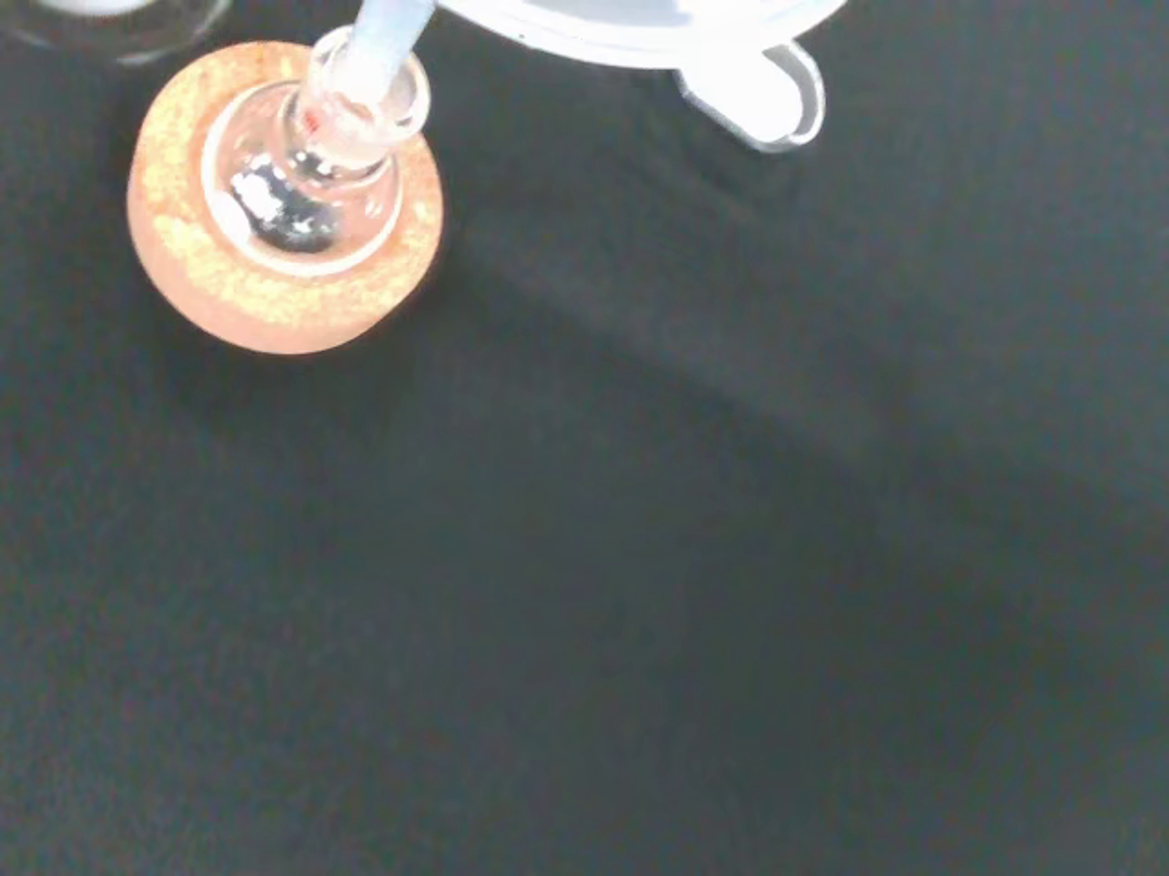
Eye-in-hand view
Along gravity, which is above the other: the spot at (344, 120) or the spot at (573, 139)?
spot at (344, 120)
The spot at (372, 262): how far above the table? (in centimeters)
3.0
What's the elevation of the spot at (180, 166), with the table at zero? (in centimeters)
2.9
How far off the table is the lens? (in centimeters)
30.9
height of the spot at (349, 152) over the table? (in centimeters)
7.1
